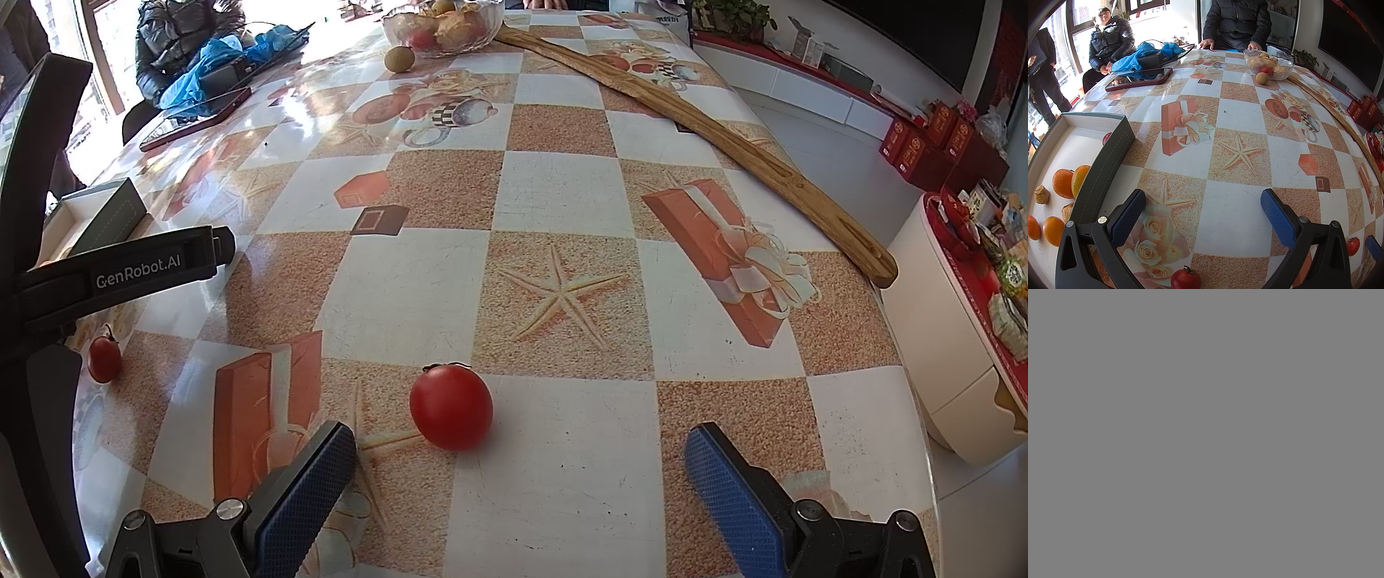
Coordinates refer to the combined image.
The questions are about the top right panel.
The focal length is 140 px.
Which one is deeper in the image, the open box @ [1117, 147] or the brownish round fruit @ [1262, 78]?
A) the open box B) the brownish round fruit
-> B)
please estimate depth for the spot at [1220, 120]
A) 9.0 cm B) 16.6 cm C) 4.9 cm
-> B)
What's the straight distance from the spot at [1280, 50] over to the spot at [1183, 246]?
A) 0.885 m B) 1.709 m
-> B)
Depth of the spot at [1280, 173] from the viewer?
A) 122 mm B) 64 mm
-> A)
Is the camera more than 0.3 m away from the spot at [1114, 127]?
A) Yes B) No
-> B)
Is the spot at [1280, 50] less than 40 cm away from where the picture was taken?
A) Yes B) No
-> B)
